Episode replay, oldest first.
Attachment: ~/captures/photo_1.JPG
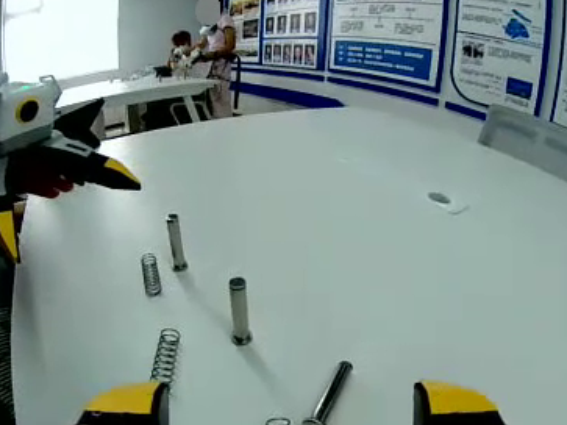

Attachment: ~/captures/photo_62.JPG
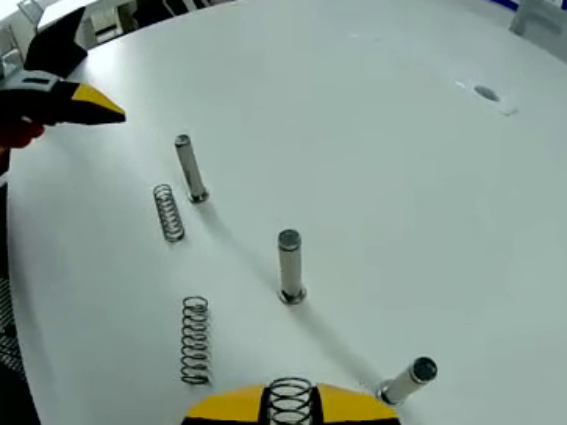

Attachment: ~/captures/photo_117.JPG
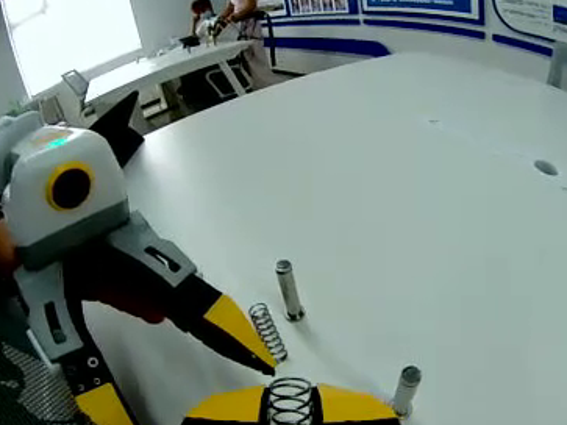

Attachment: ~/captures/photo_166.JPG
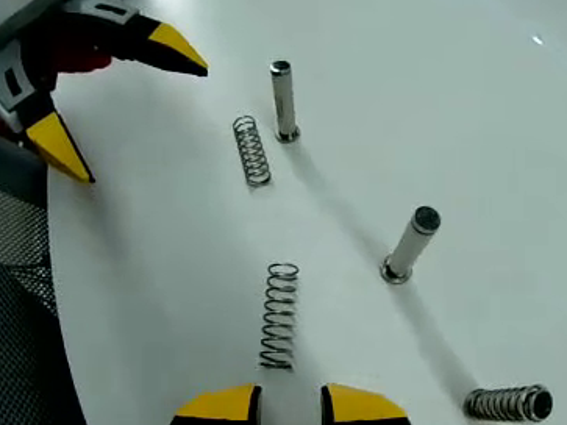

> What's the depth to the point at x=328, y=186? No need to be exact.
Around 0.20 m
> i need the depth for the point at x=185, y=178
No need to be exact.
Around 0.21 m
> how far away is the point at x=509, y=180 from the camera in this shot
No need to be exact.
Around 0.19 m
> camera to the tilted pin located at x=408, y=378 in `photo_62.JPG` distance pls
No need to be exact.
Around 0.12 m
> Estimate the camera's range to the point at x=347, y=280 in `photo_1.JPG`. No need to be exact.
Around 0.31 m
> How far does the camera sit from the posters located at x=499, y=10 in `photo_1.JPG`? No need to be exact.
Around 1.45 m
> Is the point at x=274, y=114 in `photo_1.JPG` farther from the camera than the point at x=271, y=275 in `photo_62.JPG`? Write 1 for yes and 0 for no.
1
